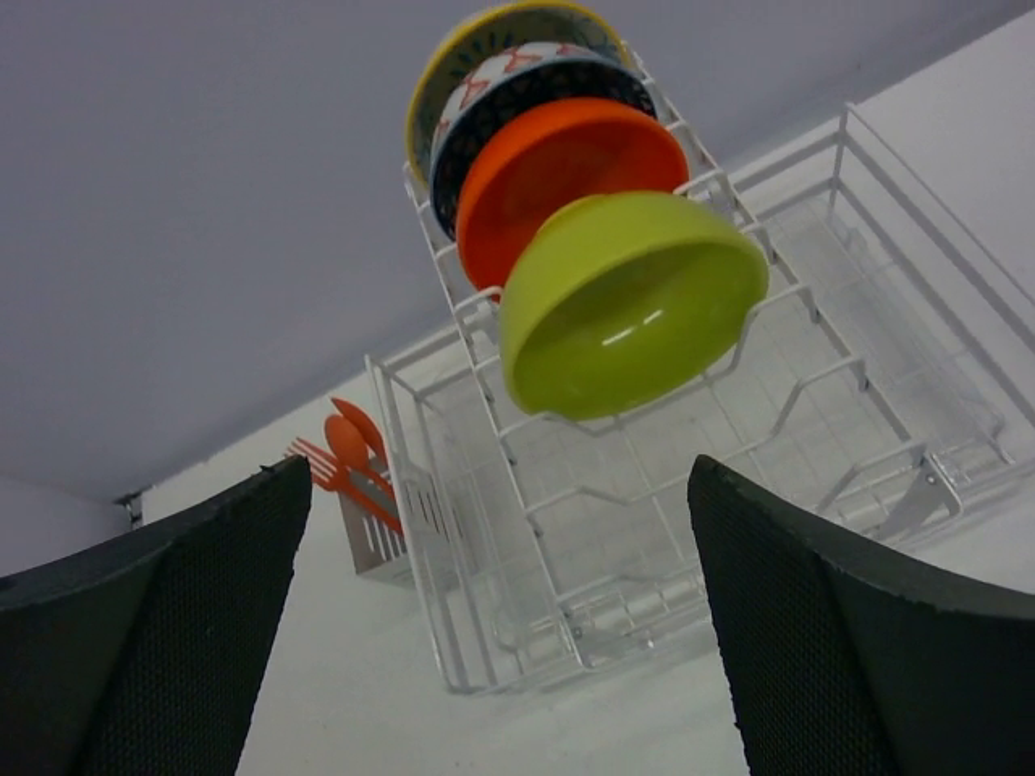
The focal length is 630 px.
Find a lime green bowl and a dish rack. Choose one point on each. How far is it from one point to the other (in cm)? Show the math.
Lime green bowl: at (634, 286), depth ≈ 28.0 cm
Dish rack: at (867, 396), depth ≈ 47.8 cm
Difference across the image ≈ 21.8 cm
Depth difference = 47.8 - 28.0 = 19.8 cm
Straight-line distance = sqrt(difference across the image^2 + depth difference^2) = sqrt(21.8^2 + 19.8^2) = 29.4 cm
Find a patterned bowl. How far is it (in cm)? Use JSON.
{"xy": [508, 25], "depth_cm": 27.8}
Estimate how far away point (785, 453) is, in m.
0.484
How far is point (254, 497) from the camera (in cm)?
12.1
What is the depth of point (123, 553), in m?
0.090
